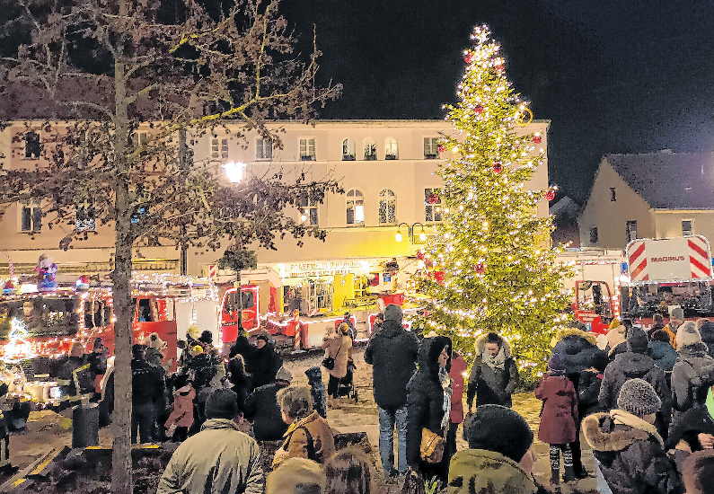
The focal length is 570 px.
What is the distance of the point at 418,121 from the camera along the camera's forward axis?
31922mm

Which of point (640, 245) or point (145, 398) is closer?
point (145, 398)

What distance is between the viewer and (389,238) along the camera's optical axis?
31938 mm

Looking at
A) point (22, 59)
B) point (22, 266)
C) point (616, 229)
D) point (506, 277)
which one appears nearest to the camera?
point (22, 59)

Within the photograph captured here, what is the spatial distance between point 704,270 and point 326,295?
52.8 ft

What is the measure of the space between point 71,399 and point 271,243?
7166 mm

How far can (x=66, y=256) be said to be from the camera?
29.8 m

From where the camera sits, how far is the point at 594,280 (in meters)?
21.0

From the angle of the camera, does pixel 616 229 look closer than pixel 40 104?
No

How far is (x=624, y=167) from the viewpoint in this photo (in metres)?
43.5

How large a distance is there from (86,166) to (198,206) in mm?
1305

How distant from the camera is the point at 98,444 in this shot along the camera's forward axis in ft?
30.4

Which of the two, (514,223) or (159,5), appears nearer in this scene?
(159,5)

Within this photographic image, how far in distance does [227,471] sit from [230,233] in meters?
3.67

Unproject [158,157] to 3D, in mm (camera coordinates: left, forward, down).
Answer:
(2576, 7402, -1160)

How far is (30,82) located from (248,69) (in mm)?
2447

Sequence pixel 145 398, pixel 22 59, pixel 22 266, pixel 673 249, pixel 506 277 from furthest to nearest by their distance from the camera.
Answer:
pixel 22 266 > pixel 673 249 > pixel 506 277 > pixel 145 398 > pixel 22 59

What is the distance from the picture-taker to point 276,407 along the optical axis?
6.46 meters

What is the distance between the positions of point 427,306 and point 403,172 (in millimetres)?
19632

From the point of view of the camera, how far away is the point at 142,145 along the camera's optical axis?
671cm

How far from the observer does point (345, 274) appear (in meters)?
27.2

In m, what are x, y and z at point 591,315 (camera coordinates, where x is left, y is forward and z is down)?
(-7.85, 19.09, 2.30)

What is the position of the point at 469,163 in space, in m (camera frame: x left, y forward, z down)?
(-2.69, 13.67, -2.01)
